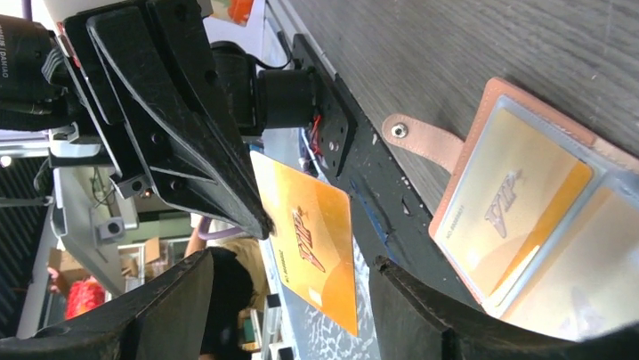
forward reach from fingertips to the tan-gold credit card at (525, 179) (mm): 37
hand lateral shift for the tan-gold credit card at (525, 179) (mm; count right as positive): 104
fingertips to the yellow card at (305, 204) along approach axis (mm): 24
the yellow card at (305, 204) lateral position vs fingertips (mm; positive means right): 7
